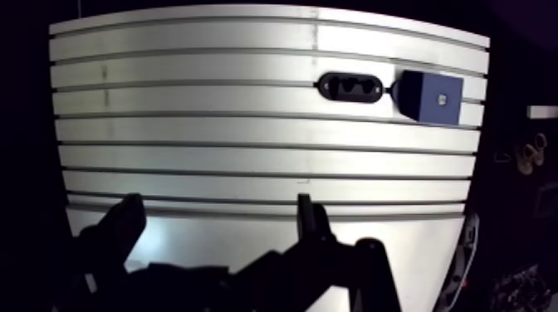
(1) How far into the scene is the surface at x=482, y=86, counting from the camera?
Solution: Close to 48.1 cm.
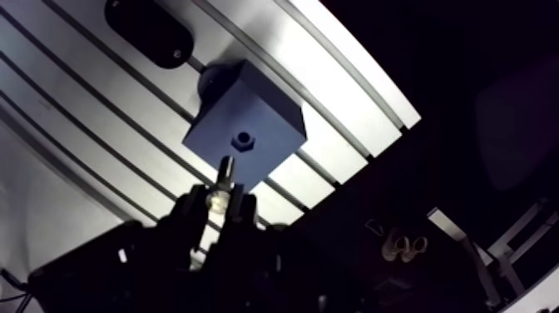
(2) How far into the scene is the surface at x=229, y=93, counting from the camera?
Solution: Close to 23.5 cm.
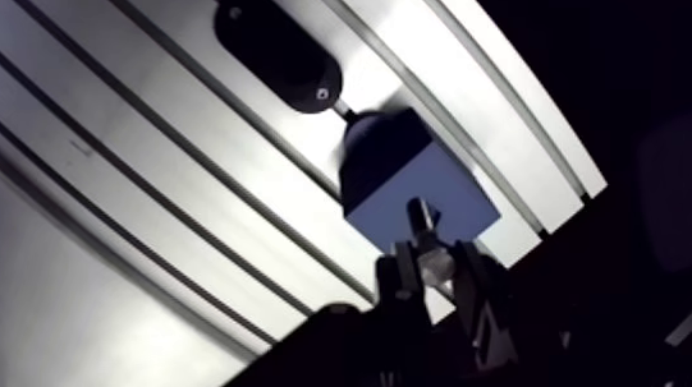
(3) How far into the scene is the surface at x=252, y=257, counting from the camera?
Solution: Close to 39.9 cm.
